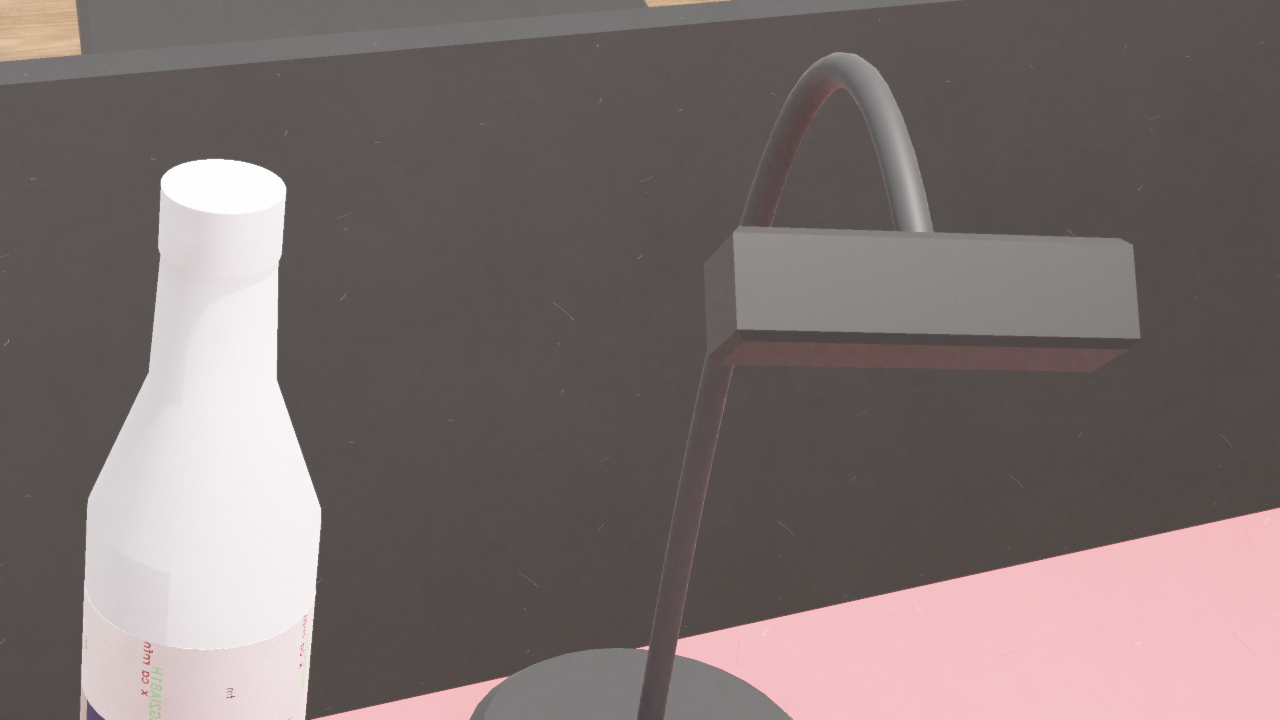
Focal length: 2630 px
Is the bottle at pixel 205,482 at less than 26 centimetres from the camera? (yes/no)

no

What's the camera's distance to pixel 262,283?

64.0 centimetres

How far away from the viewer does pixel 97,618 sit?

67.6 centimetres

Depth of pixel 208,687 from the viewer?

67.3 centimetres

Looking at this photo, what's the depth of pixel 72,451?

102.1 centimetres

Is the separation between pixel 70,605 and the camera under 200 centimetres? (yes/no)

yes

